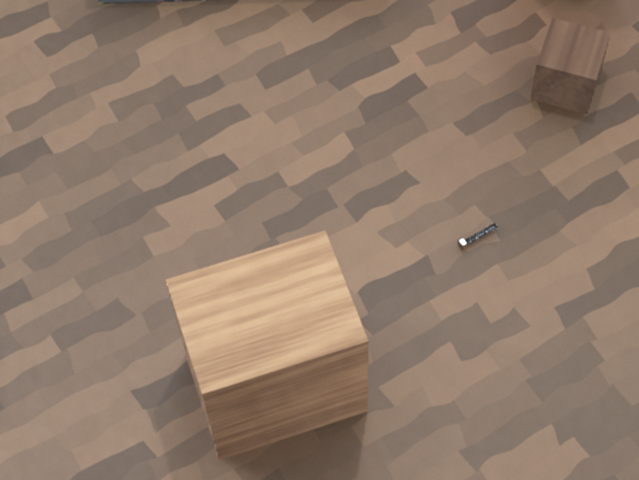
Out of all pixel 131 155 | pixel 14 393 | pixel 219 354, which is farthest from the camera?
pixel 131 155

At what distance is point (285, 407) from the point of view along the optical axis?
54.4 centimetres

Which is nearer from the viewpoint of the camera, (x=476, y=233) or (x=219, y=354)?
(x=219, y=354)

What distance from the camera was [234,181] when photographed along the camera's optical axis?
63.1cm

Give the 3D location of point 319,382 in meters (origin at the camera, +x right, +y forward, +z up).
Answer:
(0.000, 0.534, -0.054)

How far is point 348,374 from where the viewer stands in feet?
1.761

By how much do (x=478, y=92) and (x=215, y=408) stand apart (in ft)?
0.707

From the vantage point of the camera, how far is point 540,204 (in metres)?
0.621

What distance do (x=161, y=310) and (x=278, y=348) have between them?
0.101 metres

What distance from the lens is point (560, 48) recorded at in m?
0.628

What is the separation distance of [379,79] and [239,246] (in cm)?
10.8

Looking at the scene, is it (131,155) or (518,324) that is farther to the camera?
(131,155)

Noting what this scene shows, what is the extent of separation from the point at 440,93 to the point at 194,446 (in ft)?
0.665

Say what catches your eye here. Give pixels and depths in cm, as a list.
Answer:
- block (569, 65): 62.4 cm

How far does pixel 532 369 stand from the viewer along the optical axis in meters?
0.583

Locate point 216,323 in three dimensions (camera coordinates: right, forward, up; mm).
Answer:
(-38, 521, -31)

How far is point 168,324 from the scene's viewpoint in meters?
0.598

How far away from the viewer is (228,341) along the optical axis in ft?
1.697
